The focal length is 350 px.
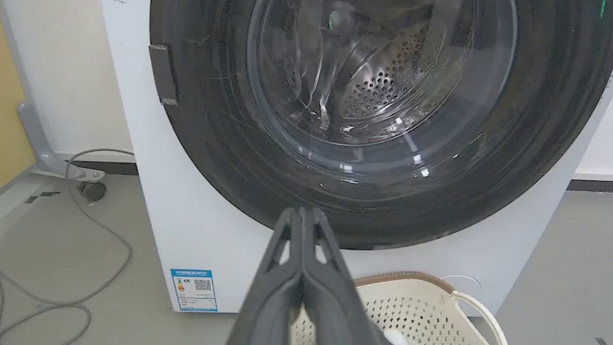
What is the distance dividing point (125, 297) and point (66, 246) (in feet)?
0.831

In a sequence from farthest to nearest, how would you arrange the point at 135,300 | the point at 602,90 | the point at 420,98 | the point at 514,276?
1. the point at 135,300
2. the point at 514,276
3. the point at 420,98
4. the point at 602,90

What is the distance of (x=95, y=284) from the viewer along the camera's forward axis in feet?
2.400

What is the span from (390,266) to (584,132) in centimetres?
33.1

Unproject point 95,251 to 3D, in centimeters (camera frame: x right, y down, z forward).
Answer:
(-49.8, 18.8, 81.8)

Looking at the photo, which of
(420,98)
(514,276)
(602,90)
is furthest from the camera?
(514,276)

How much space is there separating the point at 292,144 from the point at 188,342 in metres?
0.417

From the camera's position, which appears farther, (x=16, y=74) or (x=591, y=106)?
(x=16, y=74)

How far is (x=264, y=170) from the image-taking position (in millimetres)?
456

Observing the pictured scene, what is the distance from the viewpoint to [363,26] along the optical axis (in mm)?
436

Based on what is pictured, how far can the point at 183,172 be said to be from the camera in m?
0.483

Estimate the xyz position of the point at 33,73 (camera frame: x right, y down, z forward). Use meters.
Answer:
(-0.736, -0.267, 0.954)

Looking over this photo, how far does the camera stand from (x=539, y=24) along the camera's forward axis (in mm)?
370

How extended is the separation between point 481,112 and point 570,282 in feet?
1.973

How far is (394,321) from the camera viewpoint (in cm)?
59.2

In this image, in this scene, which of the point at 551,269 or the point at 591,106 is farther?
the point at 551,269

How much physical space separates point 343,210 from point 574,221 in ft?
2.901

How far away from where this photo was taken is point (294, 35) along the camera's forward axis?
43.6cm

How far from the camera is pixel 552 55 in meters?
0.376

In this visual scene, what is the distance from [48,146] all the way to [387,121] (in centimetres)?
100.7

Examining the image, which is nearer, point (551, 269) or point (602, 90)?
point (602, 90)

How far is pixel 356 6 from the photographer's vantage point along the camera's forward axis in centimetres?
42.1

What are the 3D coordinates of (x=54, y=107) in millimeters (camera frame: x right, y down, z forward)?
(-714, -184, 1002)
